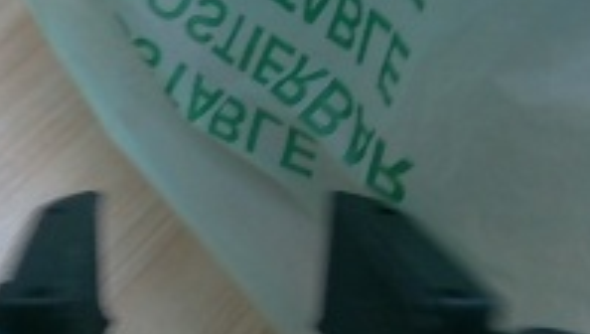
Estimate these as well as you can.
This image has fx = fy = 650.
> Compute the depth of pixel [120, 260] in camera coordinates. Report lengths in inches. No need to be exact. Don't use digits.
Six inches
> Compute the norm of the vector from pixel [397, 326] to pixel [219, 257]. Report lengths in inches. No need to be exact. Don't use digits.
Three inches
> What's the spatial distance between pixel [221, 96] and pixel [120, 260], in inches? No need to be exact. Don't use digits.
Two inches
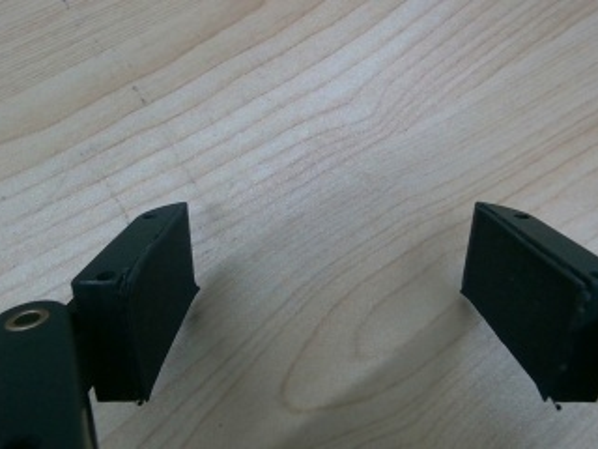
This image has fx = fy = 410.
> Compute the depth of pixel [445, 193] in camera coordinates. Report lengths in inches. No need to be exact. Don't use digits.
Five inches
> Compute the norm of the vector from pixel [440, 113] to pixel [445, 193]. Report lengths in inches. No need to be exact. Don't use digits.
One inch
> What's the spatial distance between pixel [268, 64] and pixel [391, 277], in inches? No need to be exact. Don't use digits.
Three inches
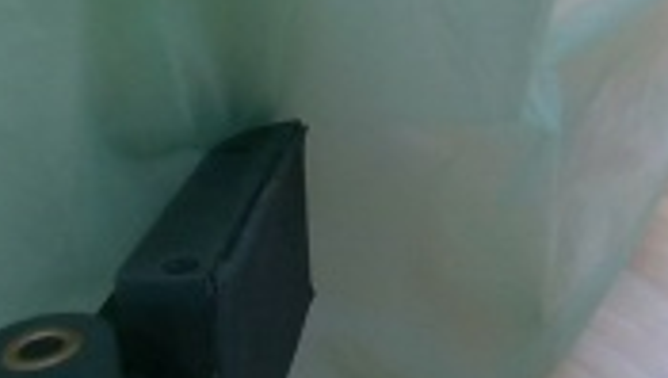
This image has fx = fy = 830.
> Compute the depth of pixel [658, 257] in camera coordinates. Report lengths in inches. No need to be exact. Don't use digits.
Six inches
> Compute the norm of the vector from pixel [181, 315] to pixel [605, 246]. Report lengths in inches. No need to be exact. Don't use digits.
Four inches
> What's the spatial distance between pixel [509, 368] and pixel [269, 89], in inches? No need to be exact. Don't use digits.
Three inches
